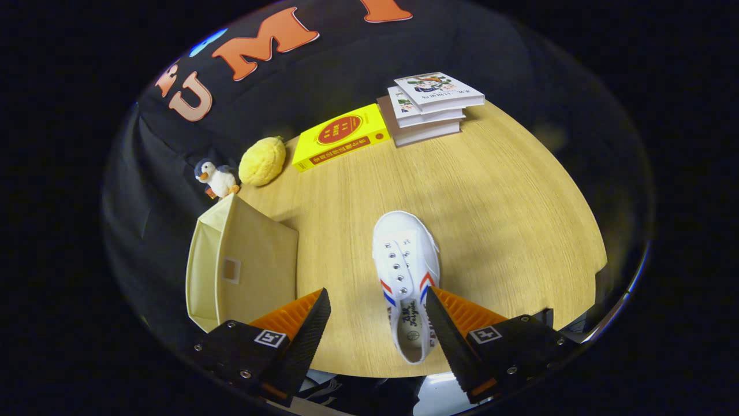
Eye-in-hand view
the yellow plush ball @ column 262, row 161 depth from viewpoint - 451 millimetres
the round wooden table @ column 496, row 190 depth from viewpoint - 273 millimetres
distance from camera to the point at column 373, row 137 - 428 millimetres
the small penguin toy @ column 216, row 179 camera depth - 528 millimetres
viewer distance to the yellow book @ column 340, row 137 - 443 millimetres
measured distance the yellow plush ball @ column 262, row 161 to the small penguin toy @ column 216, row 179 - 303 millimetres
the point at column 392, row 303 camera range - 198 millimetres
